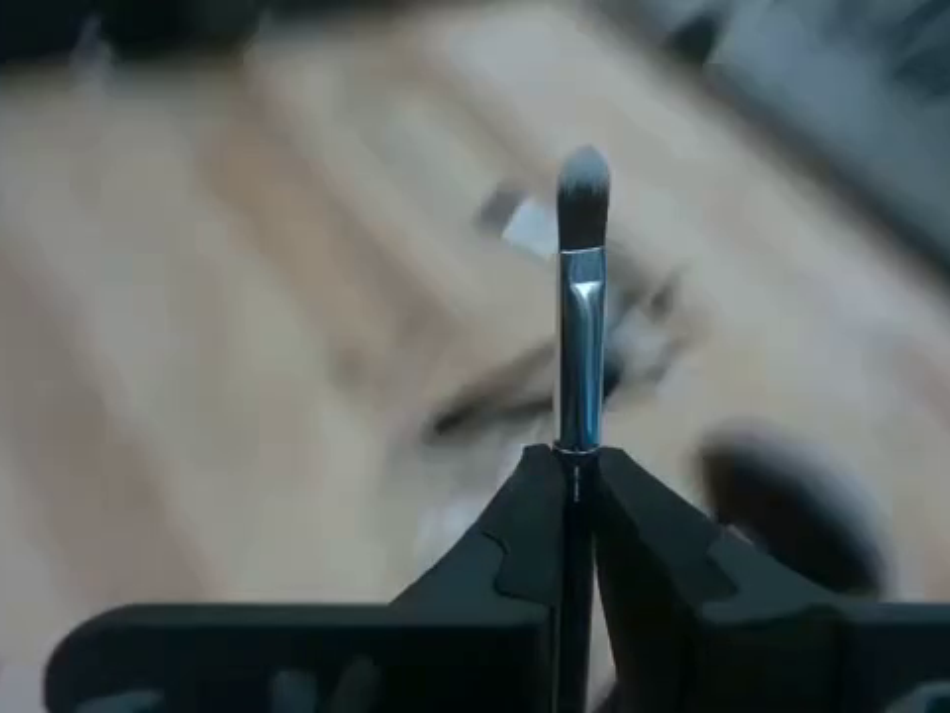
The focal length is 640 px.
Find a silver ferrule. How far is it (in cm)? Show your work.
Position in the image: (580, 264)
Edge pixels: (577, 452), (582, 250)
Span in the image = √((582 - 577)² + (452 - 250)²) = 202 px
Real span ≈ 3.2 cm
Distance from the camera = focal length · real span / span in the image = 640 · 3.2 / 202 = 10.1 cm
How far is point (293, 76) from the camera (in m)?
0.43
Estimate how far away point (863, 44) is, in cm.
236.8
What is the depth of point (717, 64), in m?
0.53
